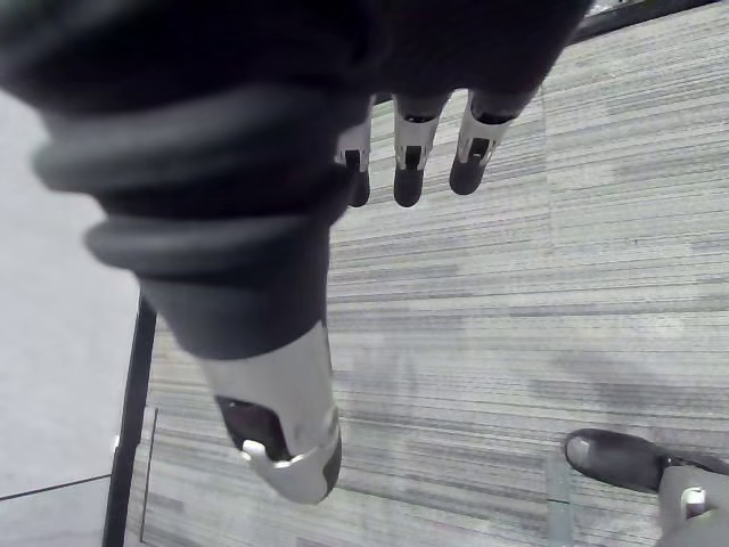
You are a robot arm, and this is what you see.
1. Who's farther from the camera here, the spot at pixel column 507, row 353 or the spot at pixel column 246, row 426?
the spot at pixel column 507, row 353
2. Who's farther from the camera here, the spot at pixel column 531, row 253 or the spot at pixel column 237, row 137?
the spot at pixel column 531, row 253
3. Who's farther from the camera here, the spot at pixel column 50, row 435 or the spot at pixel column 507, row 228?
the spot at pixel column 50, row 435
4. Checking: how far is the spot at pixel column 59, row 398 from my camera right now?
31.0in
